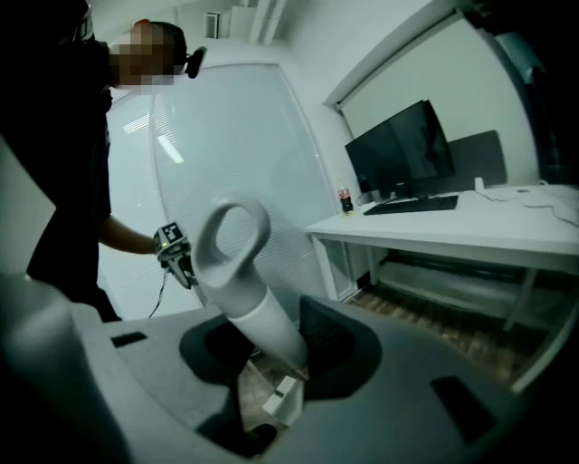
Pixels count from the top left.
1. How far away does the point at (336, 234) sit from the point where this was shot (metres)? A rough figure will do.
0.67 m.
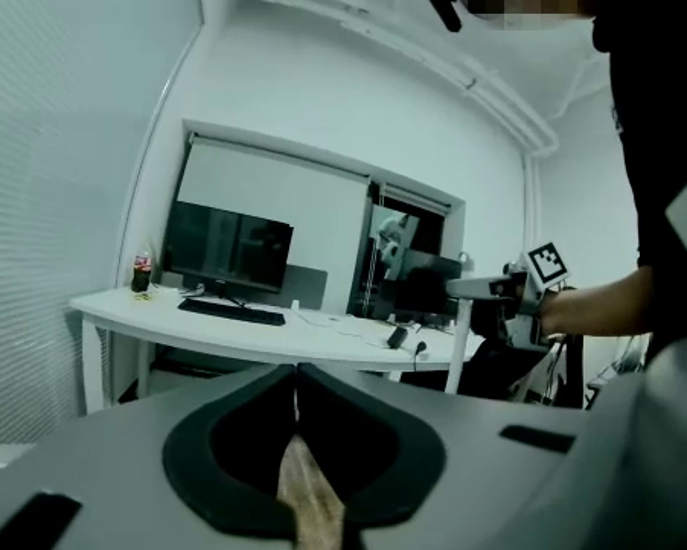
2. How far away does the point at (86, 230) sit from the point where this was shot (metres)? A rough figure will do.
0.48 m.
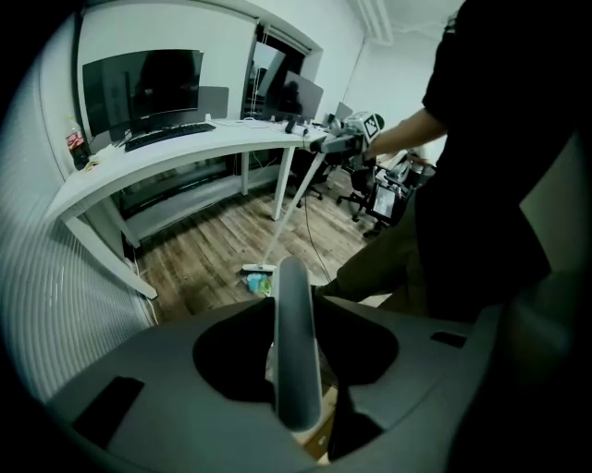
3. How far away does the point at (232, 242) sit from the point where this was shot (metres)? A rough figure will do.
1.02 m.
